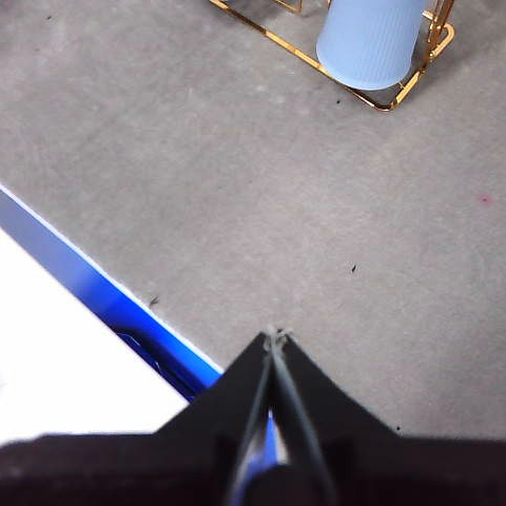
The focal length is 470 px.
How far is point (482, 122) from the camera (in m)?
0.44
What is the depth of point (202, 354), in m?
0.36
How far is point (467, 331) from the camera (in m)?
0.37
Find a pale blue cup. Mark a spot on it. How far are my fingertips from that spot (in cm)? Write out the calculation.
Where the fingertips would meet: pixel (276, 343), depth ≈ 13.4 cm
Pale blue cup: pixel (368, 37), depth ≈ 35.5 cm
Ahead = object depth - fingertip depth = 35.5 - 13.4 = 22.1 cm
Right of the fingertips ≈ 6.8 cm
Down from the fingertips ≈ -18.5 cm
Straight-line distance = √(ahead² + right² + down²) = √(22.1² + 6.8² + (-18.5)²) = 29.6 cm
